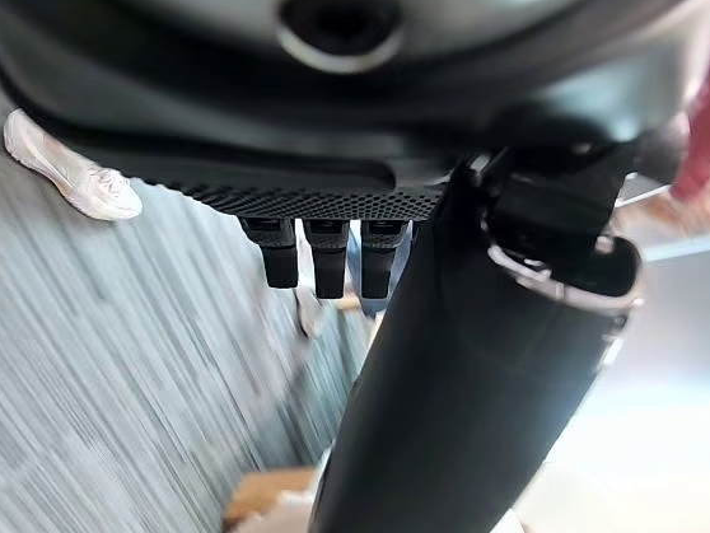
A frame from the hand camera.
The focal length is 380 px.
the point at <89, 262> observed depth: 32 inches
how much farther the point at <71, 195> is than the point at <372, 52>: 29 inches
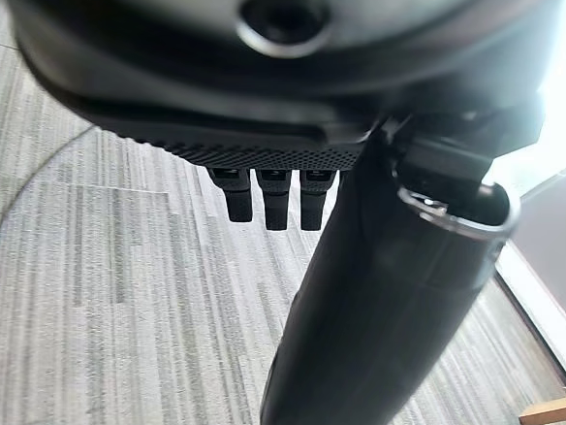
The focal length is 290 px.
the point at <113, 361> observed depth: 21 inches
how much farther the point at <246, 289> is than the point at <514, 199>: 27 inches
